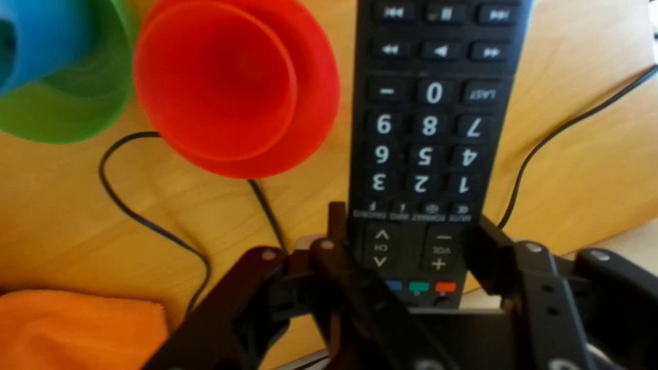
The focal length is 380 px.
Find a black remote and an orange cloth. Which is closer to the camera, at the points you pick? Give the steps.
Black remote: at (439, 47), depth ≈ 11.4 cm
Orange cloth: at (67, 330), depth ≈ 33.5 cm
Compare the depths: 11.4 < 33.5
Closer to the camera: black remote
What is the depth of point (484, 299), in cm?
37.0
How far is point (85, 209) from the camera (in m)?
0.318
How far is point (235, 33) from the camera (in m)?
0.209
